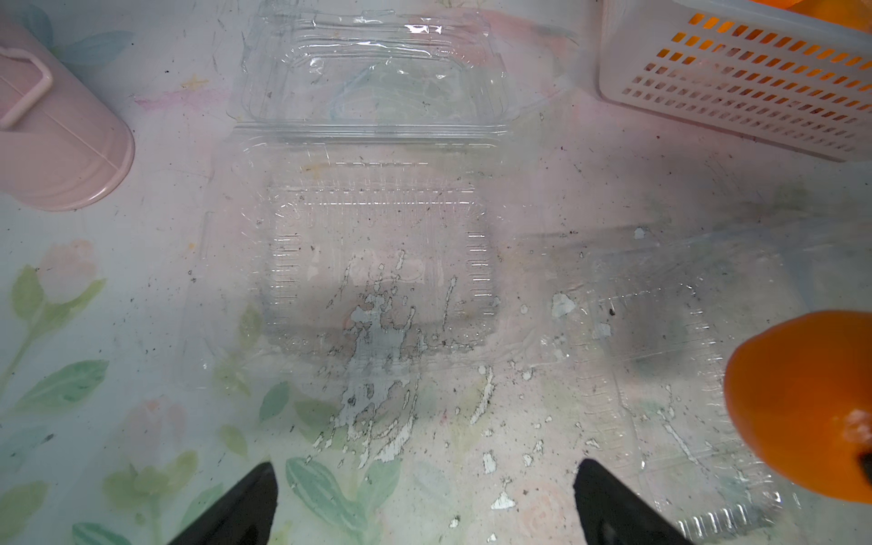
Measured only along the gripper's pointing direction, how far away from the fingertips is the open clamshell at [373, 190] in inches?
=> 8.0 in
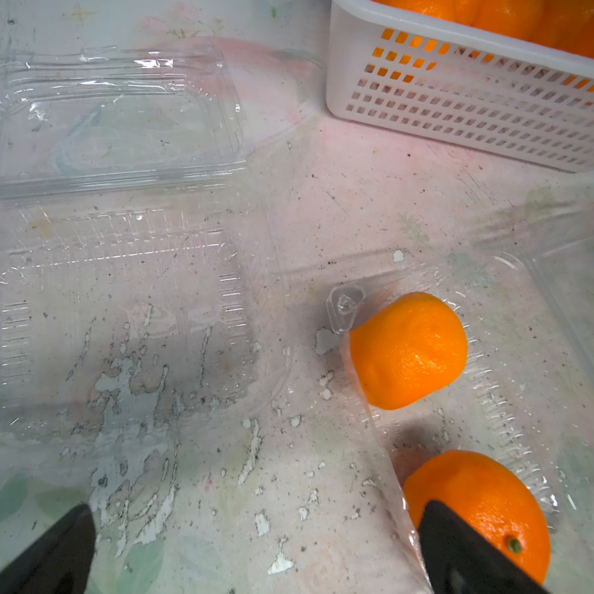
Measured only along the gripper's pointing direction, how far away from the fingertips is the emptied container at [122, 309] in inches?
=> 6.1 in
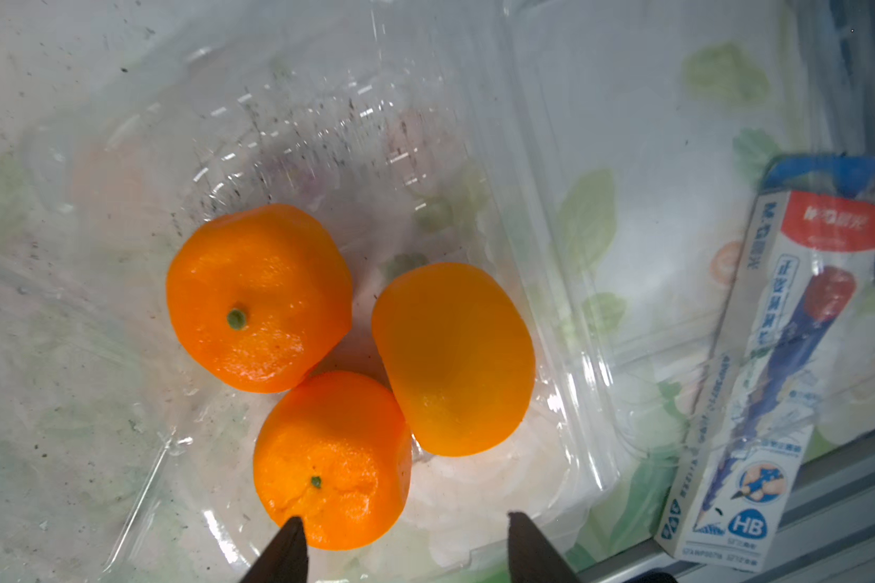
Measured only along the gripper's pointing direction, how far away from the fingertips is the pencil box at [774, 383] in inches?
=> 3.3 in
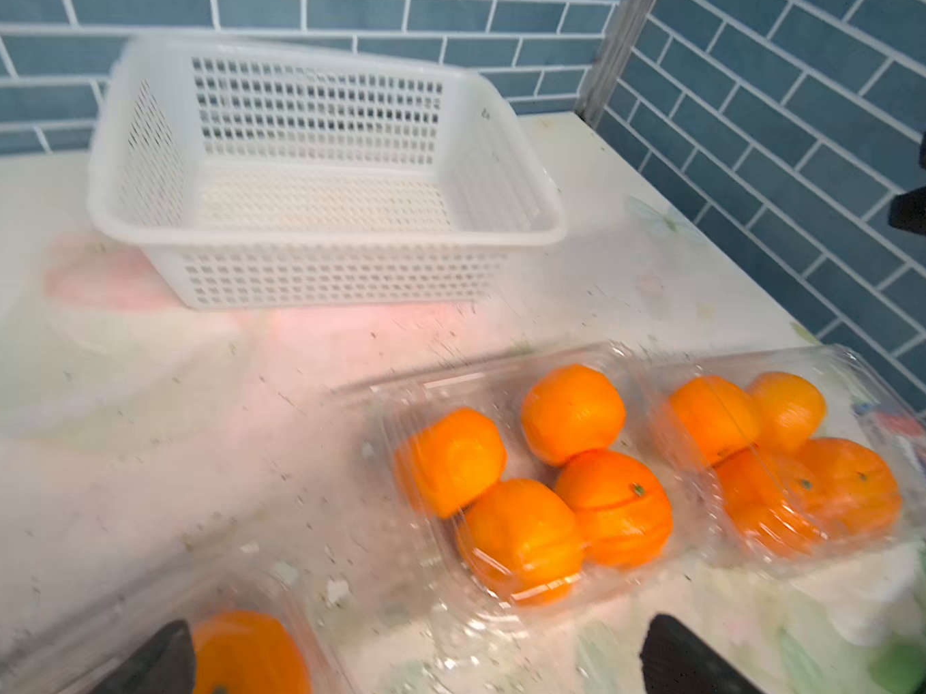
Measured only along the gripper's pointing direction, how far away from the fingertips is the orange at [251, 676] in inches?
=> 2.4 in
